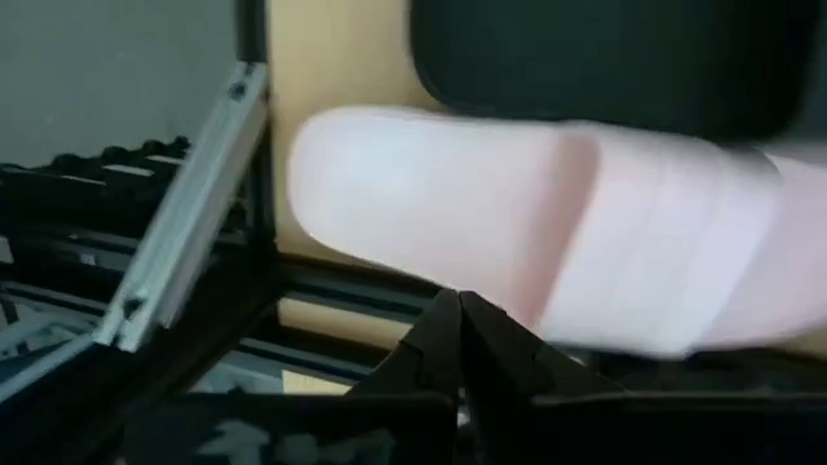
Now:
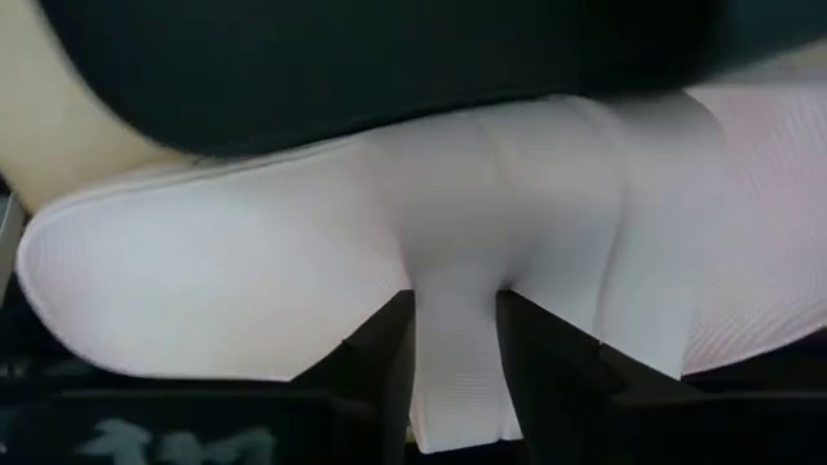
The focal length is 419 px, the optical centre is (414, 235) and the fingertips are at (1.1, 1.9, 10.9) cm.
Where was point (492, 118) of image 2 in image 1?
[663, 142]
